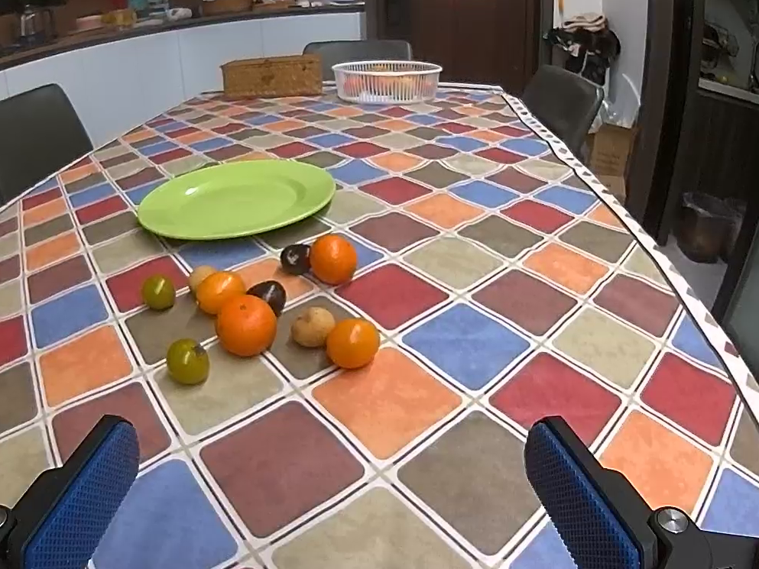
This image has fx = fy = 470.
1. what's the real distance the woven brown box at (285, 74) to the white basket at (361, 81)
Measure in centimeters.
23.0cm.
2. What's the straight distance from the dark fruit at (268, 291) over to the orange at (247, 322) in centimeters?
4.7cm.
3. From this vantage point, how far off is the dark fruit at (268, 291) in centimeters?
33.6cm.
